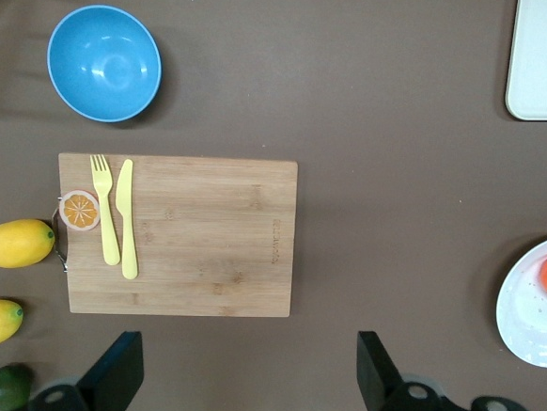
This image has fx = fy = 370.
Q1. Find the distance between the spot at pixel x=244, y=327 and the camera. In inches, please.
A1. 22.4 in

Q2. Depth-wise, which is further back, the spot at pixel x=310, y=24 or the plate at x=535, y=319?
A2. The plate at x=535, y=319

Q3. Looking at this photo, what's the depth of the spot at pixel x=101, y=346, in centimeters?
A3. 56.3 cm

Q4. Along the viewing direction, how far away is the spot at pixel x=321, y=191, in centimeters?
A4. 53.3 cm

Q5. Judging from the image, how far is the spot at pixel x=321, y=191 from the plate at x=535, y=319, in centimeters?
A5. 41.6 cm

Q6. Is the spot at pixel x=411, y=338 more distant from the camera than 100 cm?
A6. No

